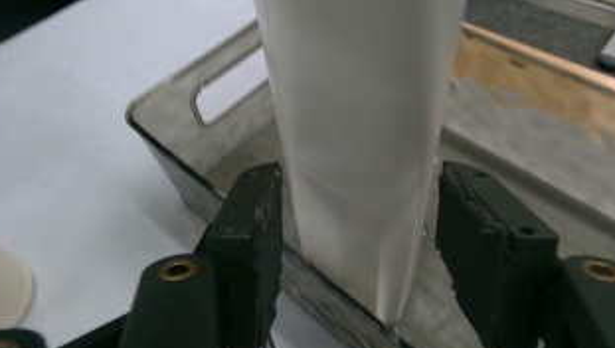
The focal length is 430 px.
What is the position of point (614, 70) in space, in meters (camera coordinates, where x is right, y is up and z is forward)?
(0.842, 0.285, 1.138)

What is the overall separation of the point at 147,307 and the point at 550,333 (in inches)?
2.55

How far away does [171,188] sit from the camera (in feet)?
0.903

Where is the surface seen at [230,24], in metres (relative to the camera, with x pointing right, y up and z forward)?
(-0.066, 0.129, 0.372)

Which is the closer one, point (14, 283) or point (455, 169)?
point (455, 169)

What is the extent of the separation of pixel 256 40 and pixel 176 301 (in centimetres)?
20.4

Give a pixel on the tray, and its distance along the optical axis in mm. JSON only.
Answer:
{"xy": [202, 147], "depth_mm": 260}

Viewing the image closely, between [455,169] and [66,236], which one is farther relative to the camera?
[66,236]

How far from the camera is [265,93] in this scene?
278 mm

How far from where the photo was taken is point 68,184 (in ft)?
0.938

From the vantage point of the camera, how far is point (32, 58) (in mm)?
371

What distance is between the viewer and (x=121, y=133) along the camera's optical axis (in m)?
0.309

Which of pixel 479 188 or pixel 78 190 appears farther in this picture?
pixel 78 190

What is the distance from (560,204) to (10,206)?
1.102 ft

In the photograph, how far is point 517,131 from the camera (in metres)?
0.242

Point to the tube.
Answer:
(362, 84)

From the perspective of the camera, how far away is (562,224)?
231 millimetres

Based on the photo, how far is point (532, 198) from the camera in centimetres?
24.2

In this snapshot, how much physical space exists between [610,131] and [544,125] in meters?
0.031
